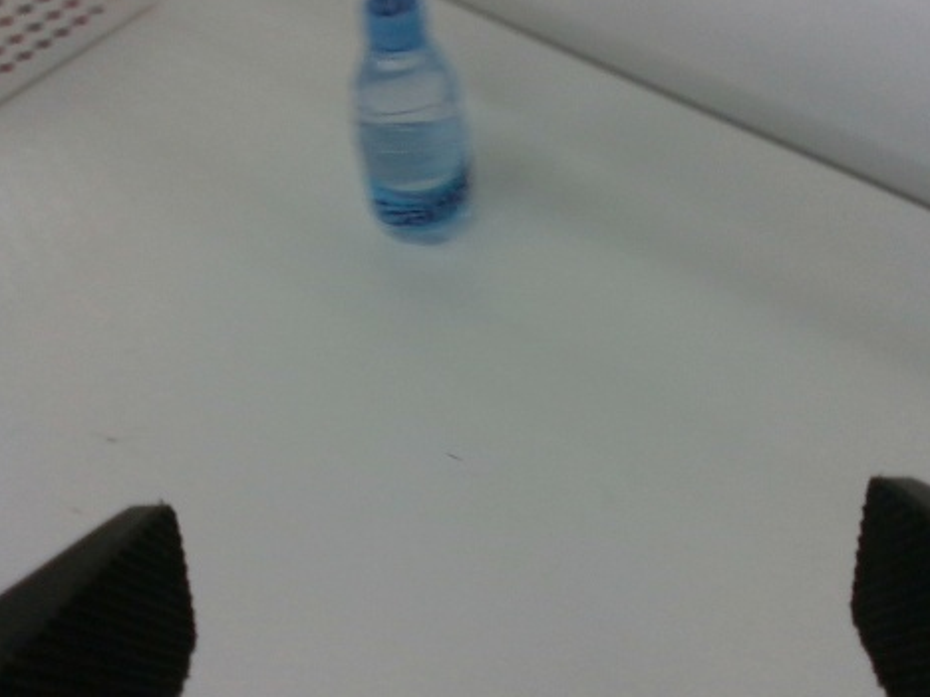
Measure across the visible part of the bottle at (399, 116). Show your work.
Actual size ~ 5.9 cm
Opposite edges: (357, 123), (460, 108)
Size in pixels = sqrt((460 - 357)**2 + (123 - 108)**2) = 104 px
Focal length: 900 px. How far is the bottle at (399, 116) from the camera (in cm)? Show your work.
Depth = focal length * actual size / size in pixels = 900 * 5.9 / 104 = 51.1 cm
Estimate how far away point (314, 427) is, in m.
0.507
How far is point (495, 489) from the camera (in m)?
0.488
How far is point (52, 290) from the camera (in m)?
0.555
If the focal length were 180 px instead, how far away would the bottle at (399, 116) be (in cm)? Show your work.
Depth = focal length * actual size / size in pixels = 180 * 5.9 / 104 = 10.2 cm
